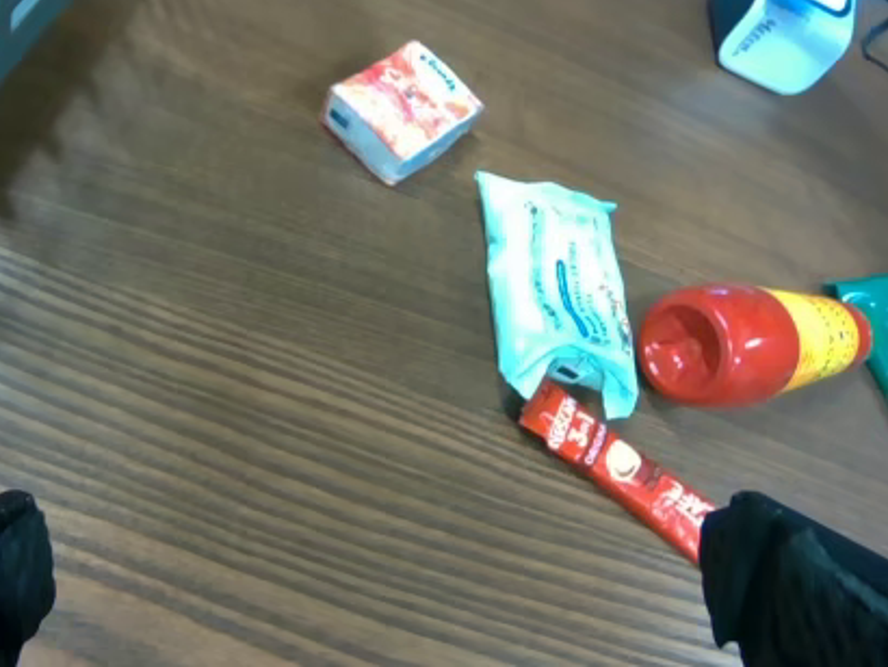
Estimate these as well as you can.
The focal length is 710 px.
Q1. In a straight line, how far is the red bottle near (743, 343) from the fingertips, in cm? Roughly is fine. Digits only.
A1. 28

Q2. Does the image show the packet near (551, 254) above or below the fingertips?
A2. above

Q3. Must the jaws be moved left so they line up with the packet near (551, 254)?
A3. no

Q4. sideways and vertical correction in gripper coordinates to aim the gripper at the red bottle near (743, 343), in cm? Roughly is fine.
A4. 16 to the right, 9 down

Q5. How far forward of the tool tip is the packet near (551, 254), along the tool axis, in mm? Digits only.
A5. 236

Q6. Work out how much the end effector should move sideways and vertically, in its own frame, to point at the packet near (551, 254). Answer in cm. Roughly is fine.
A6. 8 to the right, 6 down

